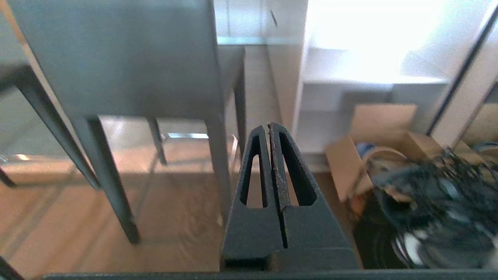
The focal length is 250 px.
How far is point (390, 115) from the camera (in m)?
0.942
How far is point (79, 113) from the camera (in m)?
0.551
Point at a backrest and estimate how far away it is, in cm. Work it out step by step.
Pixel: (125, 51)
Endpoints: (36, 58), (216, 58)
Apparent size = 216 − 36 = 180 px
Physical size ≈ 35.3 cm
Depth = focal length × physical size ÷ apparent size = 250 × 35.3 ÷ 180 = 49.0 cm
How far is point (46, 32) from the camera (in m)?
0.442
